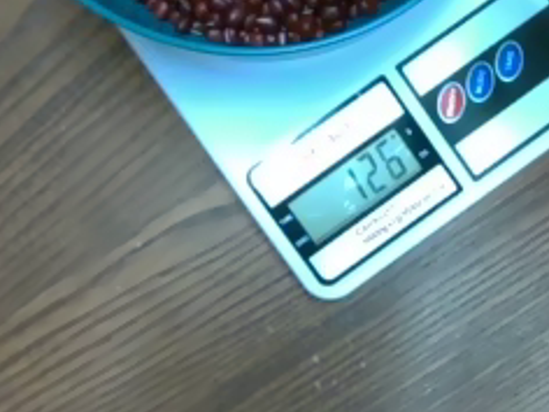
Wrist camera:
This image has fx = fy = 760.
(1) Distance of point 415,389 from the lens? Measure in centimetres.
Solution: Somewhere near 30.8cm.
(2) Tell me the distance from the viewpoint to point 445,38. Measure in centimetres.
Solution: Point 445,38 sits about 29.7cm away.
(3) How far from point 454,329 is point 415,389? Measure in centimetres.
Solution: I'd say 3.0cm.
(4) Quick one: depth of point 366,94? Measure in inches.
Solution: Point 366,94 sits about 11.8in away.
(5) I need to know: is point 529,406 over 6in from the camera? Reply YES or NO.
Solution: YES
